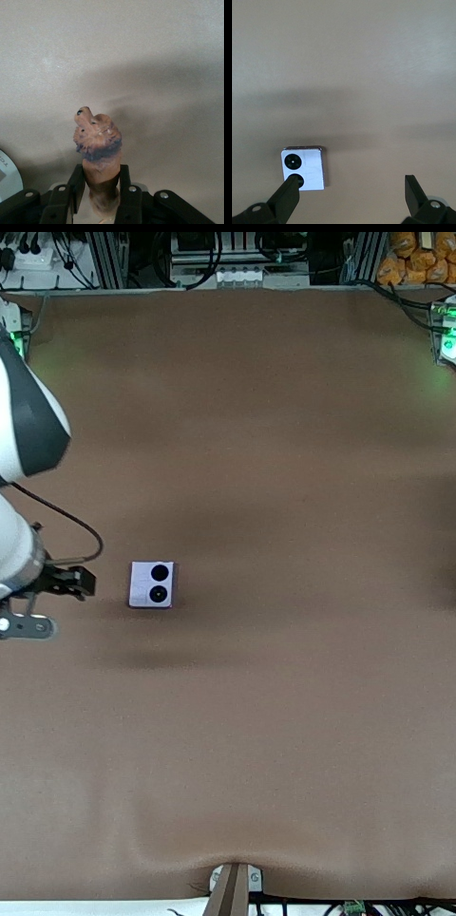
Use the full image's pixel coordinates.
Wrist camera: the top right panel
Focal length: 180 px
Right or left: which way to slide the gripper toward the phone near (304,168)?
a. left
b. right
a
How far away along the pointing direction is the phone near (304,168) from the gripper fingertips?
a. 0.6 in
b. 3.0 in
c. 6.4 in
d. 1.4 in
c
